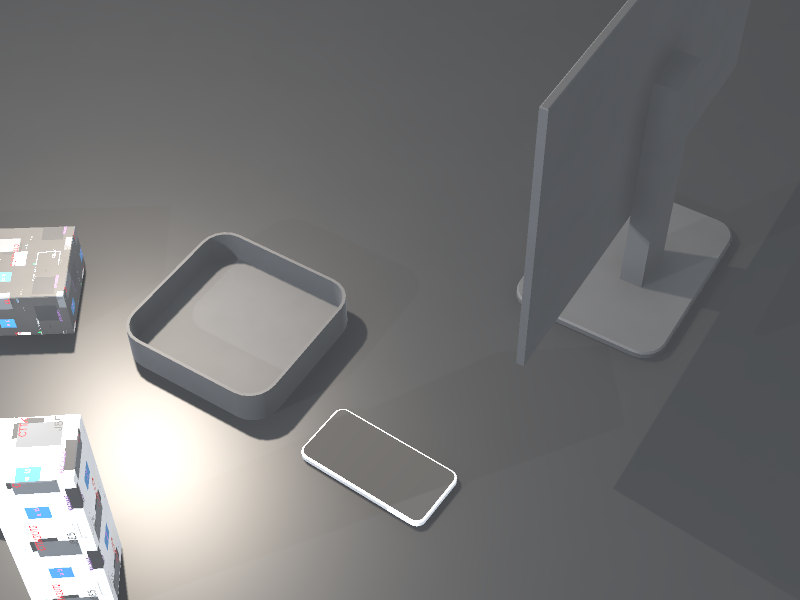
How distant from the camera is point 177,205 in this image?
155.2 centimetres

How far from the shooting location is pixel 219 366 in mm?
1395

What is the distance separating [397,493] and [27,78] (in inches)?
30.31

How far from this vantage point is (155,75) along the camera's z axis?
67.02 inches

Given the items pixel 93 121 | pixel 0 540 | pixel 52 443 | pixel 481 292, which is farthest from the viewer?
pixel 93 121

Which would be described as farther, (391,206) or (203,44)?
(203,44)

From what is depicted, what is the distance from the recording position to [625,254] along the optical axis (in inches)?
56.29

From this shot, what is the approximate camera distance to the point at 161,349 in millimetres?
1410

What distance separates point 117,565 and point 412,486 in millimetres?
280

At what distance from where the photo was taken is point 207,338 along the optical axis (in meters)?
1.419

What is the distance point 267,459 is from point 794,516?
50.1cm

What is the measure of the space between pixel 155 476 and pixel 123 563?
9.6cm

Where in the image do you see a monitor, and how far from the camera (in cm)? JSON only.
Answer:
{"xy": [623, 172], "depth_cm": 130.0}

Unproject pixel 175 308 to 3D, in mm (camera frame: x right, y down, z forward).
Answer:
(-237, 9, 1447)

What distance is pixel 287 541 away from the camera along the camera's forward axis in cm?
126.3

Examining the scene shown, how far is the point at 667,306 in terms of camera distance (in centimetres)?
143.4

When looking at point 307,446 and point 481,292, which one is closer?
point 307,446

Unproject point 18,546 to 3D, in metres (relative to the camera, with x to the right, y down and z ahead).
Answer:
(-0.315, 0.204, 1.130)
